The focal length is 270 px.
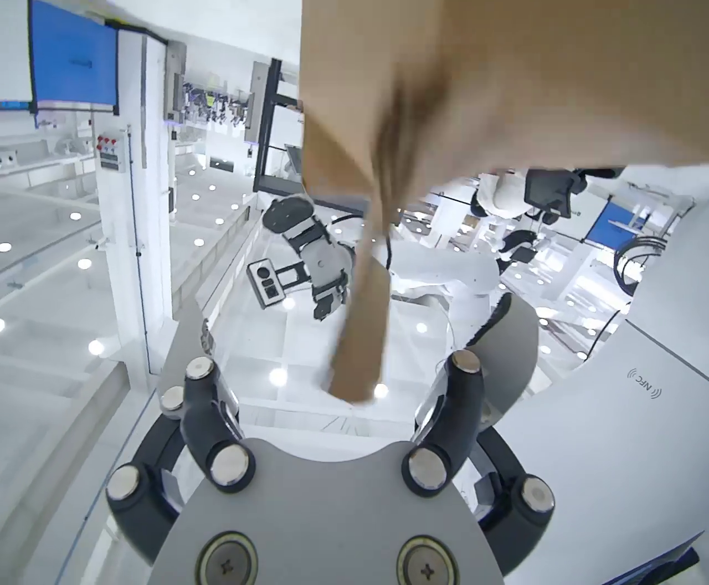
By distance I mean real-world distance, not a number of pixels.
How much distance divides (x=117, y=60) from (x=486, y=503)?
4.938 meters

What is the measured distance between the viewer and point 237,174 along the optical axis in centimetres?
578.0

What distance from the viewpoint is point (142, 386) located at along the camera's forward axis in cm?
359.7

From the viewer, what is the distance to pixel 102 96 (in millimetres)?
3022

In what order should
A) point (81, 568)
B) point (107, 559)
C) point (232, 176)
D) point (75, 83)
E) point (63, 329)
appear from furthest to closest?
1. point (232, 176)
2. point (63, 329)
3. point (75, 83)
4. point (107, 559)
5. point (81, 568)

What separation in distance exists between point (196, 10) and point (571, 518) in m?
0.731

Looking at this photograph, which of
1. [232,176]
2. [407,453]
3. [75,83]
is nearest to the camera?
[407,453]

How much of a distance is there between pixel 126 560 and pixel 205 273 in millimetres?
3928

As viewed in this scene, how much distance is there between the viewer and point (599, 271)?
133.99 inches

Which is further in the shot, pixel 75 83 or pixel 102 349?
pixel 102 349

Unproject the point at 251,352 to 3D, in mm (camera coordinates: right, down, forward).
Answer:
(-1327, 983, 4230)

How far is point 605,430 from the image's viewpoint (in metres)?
0.284

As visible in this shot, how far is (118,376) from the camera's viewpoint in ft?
10.731

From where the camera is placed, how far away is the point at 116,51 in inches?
118.72

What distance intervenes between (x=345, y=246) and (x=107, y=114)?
167.81 inches

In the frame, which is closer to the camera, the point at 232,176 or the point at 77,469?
the point at 77,469

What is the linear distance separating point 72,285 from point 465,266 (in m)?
5.088

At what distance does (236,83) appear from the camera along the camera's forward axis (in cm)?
415.0

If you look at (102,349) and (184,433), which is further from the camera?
(102,349)

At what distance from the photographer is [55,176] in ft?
13.900

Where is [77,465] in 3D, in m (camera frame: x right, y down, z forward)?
(-2.646, 1.805, 2.636)

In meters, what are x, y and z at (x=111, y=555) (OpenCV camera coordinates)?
(-2.166, 2.593, 2.397)

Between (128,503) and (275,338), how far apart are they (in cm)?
456.8
